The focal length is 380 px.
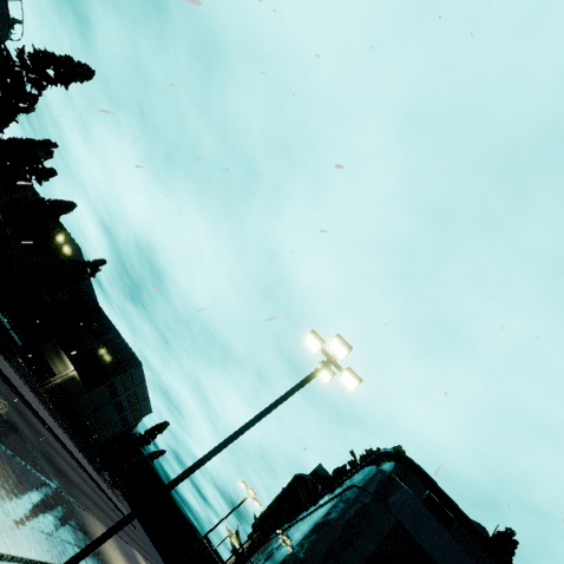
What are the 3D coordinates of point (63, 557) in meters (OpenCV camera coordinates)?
(-7.68, 9.77, 12.95)

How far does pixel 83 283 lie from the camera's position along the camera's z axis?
70.8 meters

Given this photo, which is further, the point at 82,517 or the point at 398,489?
the point at 82,517

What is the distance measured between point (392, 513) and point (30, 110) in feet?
227

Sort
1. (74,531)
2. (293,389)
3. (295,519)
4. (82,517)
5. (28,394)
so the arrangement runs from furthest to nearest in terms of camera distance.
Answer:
(28,394) → (82,517) → (74,531) → (293,389) → (295,519)

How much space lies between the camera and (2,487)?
37.7 ft

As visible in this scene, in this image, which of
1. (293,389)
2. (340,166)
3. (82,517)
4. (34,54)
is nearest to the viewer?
(340,166)

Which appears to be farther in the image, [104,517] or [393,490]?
[104,517]

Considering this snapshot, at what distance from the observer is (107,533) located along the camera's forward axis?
8.50m

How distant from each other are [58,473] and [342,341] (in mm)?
25415

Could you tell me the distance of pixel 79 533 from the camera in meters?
18.4

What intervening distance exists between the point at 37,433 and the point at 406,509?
114 feet

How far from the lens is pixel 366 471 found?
135 cm

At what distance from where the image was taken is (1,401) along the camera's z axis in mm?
22439

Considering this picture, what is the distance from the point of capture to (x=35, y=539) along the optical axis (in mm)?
11339

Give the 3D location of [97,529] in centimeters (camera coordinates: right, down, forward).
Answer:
(-1255, 1700, 2514)

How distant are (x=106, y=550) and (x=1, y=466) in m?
15.3

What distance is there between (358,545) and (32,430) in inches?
1307

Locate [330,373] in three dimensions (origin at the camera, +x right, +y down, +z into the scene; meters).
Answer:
(1.78, 3.27, 13.04)

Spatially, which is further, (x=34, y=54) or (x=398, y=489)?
(x=34, y=54)

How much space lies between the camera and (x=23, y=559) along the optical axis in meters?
9.59

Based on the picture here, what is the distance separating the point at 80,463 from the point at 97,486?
9.89 meters

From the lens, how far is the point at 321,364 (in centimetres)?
1322
